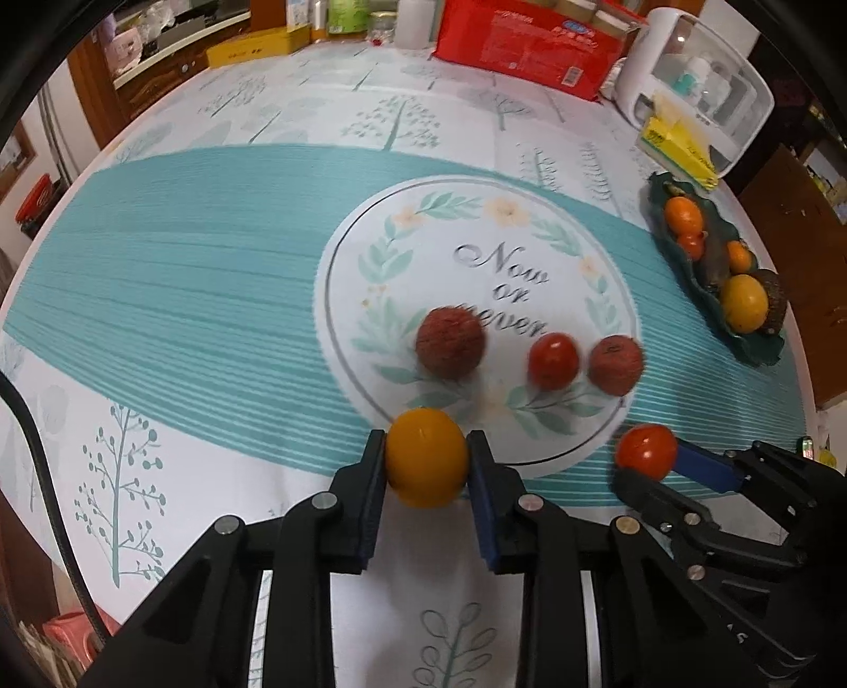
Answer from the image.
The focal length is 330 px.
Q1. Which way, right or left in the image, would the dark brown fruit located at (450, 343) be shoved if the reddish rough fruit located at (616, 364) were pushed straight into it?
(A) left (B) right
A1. A

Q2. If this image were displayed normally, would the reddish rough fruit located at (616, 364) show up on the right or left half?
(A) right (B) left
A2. A

